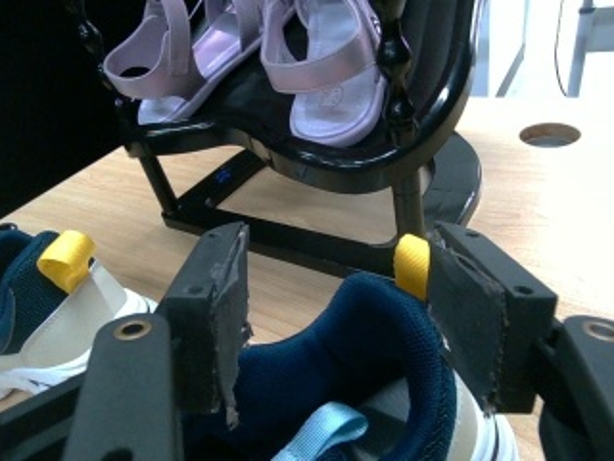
Of the spot at (x=595, y=64) and the spot at (x=421, y=231), the more distant from the viewpoint is the spot at (x=595, y=64).
Of the spot at (x=283, y=367) and the spot at (x=367, y=62), the more distant from the viewpoint is the spot at (x=367, y=62).
Of the spot at (x=559, y=279) and the spot at (x=384, y=415), the more distant from the viewpoint is the spot at (x=559, y=279).
The spot at (x=190, y=267) has a depth from the camera of 0.080 meters.
The Euclidean distance from the spot at (x=595, y=64) to the spot at (x=190, y=267) measures 2.037 meters.
A string stretched from the spot at (x=384, y=415) to the spot at (x=283, y=367) would measure 0.052 meters.
